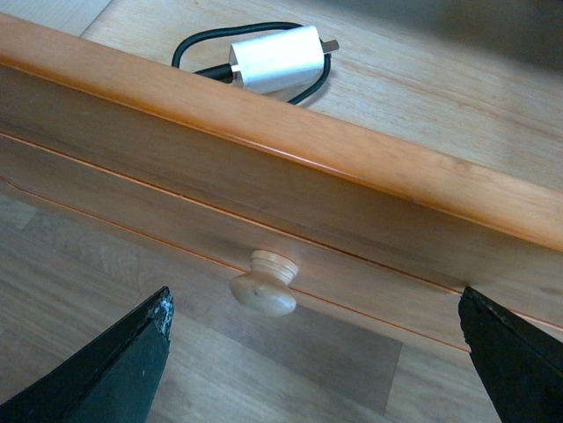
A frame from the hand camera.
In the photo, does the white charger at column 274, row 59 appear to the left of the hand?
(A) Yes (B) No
A

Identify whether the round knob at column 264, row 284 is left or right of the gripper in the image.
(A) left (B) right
A

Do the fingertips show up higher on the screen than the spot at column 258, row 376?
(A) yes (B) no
A

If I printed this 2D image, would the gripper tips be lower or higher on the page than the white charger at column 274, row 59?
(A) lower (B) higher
A

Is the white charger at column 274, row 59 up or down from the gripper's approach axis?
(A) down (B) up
B

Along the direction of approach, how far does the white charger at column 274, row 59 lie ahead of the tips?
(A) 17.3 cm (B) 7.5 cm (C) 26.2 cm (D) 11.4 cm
D

